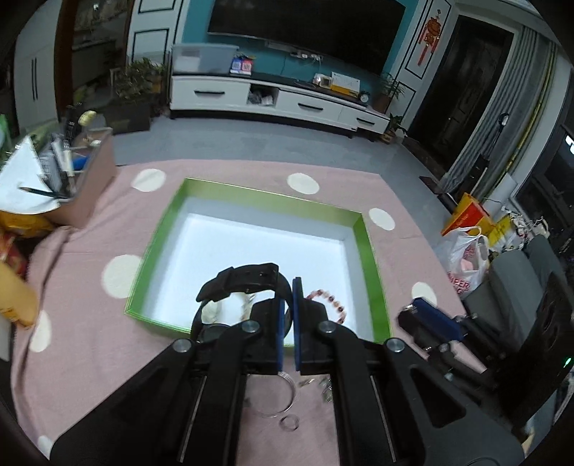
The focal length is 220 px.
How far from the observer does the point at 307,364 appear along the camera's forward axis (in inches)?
2.60

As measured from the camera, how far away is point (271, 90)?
1.564 meters

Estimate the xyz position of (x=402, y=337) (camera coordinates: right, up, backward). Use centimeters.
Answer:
(18.2, -17.4, -28.0)

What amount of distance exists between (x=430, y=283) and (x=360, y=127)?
1935 mm

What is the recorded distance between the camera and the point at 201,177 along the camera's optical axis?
0.397 m

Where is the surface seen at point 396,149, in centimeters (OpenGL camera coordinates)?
(130.9, 92.9, -229.7)

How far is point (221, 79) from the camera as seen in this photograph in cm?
128.8

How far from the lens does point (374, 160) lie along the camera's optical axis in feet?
5.986

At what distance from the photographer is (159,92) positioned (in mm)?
1285

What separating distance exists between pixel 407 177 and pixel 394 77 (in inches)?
45.36

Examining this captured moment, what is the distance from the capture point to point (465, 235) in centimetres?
77.3

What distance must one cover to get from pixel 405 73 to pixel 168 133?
7.991ft

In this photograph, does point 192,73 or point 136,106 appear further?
point 192,73

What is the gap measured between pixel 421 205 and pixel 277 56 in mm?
1758

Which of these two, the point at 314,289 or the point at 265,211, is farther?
the point at 265,211

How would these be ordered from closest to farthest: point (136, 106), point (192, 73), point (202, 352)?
1. point (202, 352)
2. point (136, 106)
3. point (192, 73)

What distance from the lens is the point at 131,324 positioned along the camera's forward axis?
198 millimetres

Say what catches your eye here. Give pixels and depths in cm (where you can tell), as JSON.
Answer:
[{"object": "green box", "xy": [369, 251], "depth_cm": 29.1}, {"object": "clear bangle", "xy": [283, 398]}, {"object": "black watch", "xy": [247, 277], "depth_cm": 11.4}]
